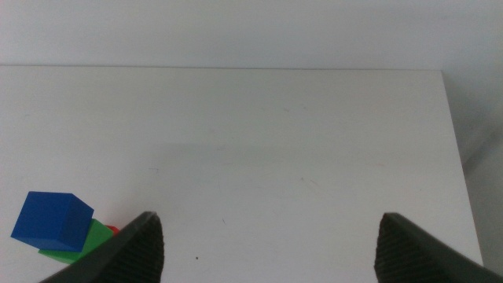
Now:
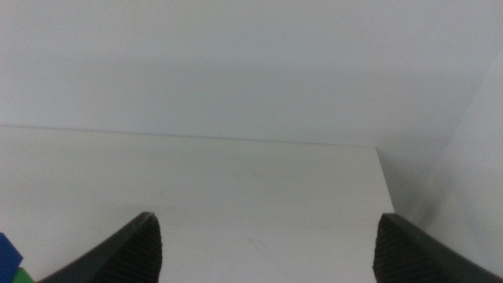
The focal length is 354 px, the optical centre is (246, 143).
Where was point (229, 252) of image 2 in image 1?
[281, 191]
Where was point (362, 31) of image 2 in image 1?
out of view
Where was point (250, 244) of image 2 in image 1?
[302, 182]
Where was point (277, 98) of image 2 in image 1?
[329, 22]
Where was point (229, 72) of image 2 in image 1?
out of view
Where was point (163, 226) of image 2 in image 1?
[216, 166]
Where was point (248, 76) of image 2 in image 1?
out of view
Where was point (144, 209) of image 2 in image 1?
[196, 149]
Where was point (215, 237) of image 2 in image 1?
[267, 176]
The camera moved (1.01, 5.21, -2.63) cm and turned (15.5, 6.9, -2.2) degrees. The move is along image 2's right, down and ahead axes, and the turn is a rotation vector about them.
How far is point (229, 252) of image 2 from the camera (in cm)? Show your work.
Same point in image 1: (281, 191)
Lens distortion: small
Corrected for the turn = (281, 191) rotated by (-15.5, -6.9, 2.2) degrees = (235, 295)
Parallax in y = 295 - 252 = 43 px
Pixels from centre = 295 - 143 = 152 px
Depth = (focal length * move down - pixels from centre * move ahead) / parallax = (354 * 5.21 - 152 * (-2.63)) / 43 = (1844.34 - (-399.76)) / 43 = 2244.1 / 43 = 52.2 cm
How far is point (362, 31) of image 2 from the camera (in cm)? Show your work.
Same point in image 1: out of view, so can't triangulate
Depth by eye ~ 55.4 cm
